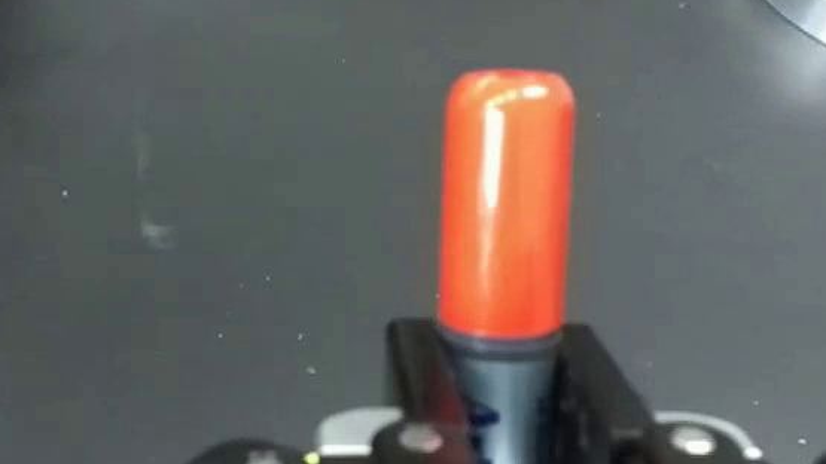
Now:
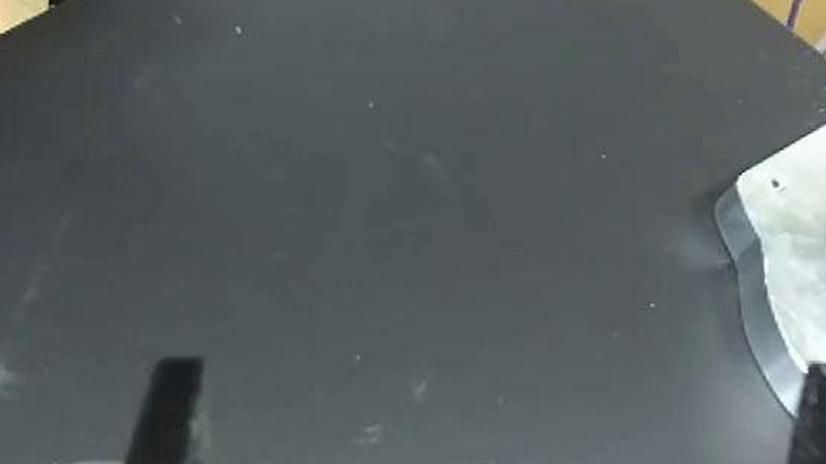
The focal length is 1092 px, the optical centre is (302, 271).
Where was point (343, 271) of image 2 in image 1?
[406, 58]
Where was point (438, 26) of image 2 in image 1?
out of view
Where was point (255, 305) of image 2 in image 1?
[345, 107]
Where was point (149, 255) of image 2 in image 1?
[229, 96]
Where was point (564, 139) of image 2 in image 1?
out of view
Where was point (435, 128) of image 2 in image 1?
out of view
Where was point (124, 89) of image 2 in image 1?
out of view
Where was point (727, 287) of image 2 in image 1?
out of view
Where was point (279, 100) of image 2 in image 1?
out of view
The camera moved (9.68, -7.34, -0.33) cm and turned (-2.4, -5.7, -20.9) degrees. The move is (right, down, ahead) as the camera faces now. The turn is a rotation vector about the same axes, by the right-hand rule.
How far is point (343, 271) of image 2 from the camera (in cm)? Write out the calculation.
Match in image 1: (406, 58)
Lens distortion: small
With the camera's turn undone = (406, 58) rotated by (2.4, 5.7, 20.9) degrees = (596, 79)
Disparity in x = 596 - 343 = 253 px
Pixels from centre = 596 - 302 = 294 px
Depth = (focal length × move right - pixels from centre × move ahead) / disparity = (1092 × 9.68 - 294 × (-0.33)) / 253 = (10570.56 - (-97.02)) / 253 = 10667.58 / 253 = 42.2 cm
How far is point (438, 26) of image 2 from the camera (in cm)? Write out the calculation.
Match in image 1: out of view, so can't triangulate
Depth by eye ≈ 50.9 cm
